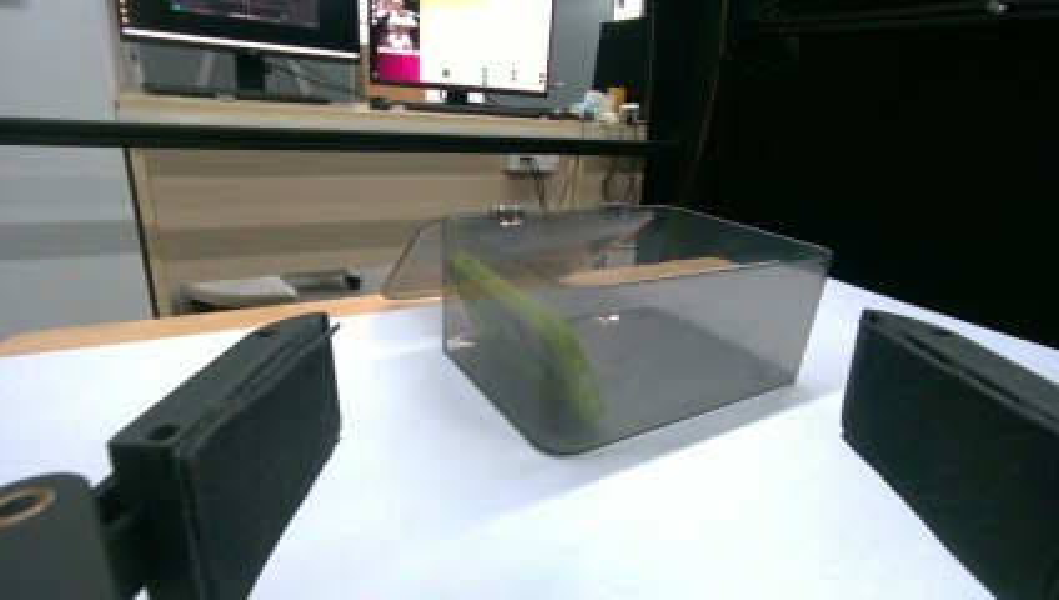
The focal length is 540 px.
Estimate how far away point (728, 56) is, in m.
1.447
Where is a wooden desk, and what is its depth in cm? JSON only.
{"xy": [310, 198], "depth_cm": 137.7}
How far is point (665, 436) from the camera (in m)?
0.323
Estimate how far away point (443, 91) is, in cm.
185.9
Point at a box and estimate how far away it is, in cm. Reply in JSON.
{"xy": [698, 311], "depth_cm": 30.5}
